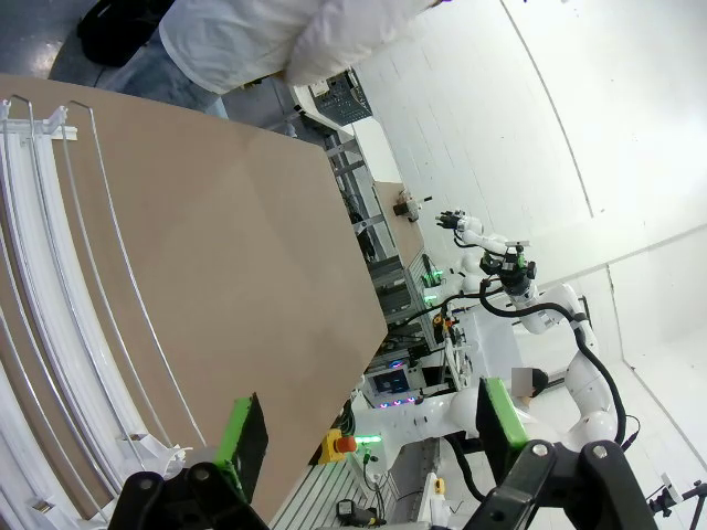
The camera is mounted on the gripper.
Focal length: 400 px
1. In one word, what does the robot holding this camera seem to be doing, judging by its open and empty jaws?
Waiting
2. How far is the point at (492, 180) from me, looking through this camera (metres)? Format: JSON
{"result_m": 3.817}
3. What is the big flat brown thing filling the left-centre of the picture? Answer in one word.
Table
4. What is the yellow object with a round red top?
It looks like an emergency stop button.
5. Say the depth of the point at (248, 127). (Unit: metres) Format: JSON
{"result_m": 0.742}
